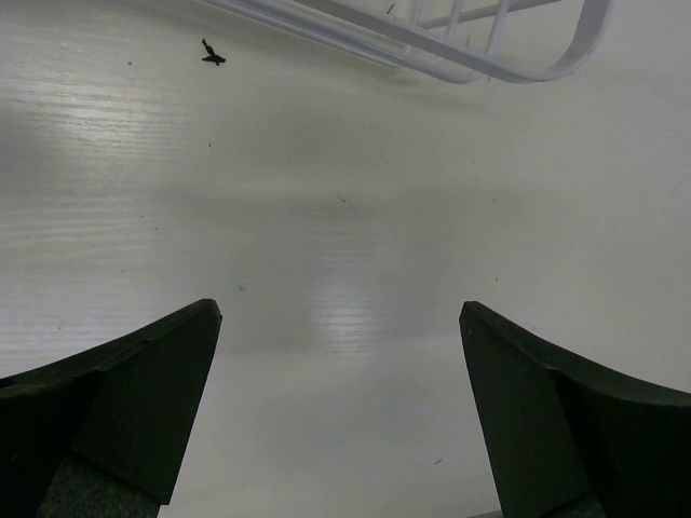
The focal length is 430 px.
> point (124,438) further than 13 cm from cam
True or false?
False
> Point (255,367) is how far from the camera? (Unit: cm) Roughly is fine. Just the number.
24
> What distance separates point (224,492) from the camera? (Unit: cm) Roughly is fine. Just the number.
25
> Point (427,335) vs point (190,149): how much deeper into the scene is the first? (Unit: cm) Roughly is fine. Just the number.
7
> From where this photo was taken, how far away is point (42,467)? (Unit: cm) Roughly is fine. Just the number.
7
